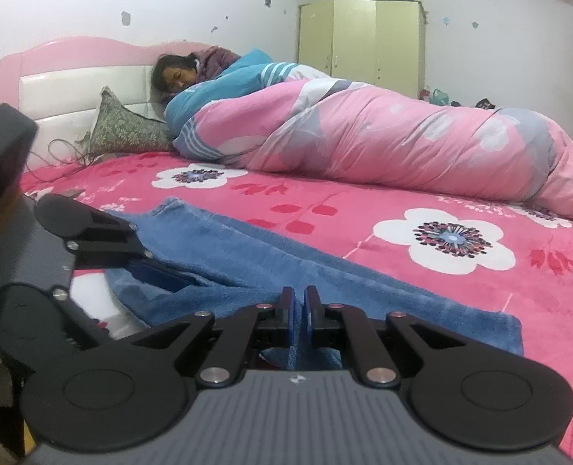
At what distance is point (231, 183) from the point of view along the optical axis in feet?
2.178

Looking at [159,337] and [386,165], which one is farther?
[386,165]

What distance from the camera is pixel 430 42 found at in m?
1.829

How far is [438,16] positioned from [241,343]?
9.348 ft

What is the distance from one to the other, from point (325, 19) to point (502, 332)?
250.5 centimetres

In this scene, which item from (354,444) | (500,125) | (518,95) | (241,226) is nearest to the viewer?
(354,444)

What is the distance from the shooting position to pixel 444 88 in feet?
6.337

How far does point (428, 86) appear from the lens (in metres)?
1.997

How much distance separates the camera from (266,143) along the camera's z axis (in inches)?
27.26

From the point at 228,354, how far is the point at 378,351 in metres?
0.038

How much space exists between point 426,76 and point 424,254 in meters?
2.359

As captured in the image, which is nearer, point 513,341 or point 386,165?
point 513,341

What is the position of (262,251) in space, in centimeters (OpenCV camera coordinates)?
(-2.6, 2.0, 30.3)

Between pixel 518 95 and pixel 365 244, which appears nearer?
pixel 365 244

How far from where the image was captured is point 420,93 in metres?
1.879

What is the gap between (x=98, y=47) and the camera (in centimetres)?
85.7

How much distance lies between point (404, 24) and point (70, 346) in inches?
96.14

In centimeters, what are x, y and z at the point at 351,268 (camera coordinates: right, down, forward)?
(6.6, 3.7, 28.1)

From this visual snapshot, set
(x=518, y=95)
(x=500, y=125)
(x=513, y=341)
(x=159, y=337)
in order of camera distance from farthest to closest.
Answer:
1. (x=518, y=95)
2. (x=500, y=125)
3. (x=513, y=341)
4. (x=159, y=337)

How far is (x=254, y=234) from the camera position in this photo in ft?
1.106

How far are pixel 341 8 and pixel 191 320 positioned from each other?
2.520m

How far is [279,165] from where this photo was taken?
71.1cm

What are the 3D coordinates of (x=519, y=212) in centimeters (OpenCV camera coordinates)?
(57.2, -4.6, 52.2)
